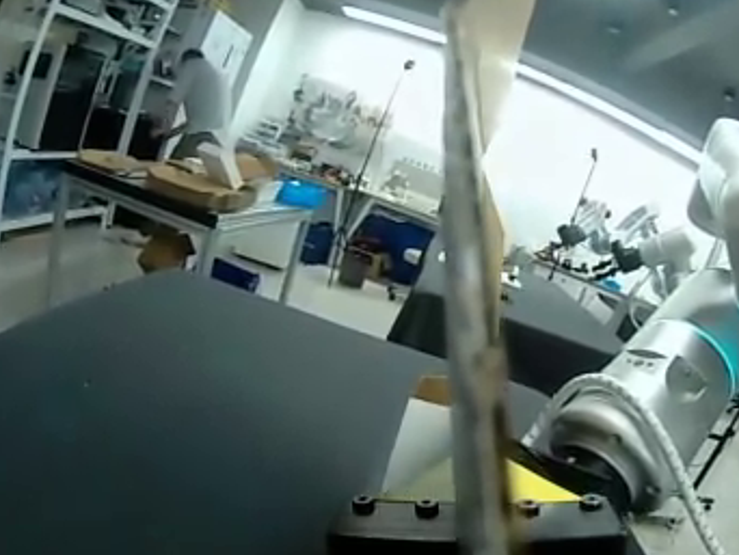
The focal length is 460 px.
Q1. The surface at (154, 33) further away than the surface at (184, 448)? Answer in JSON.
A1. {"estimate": true}

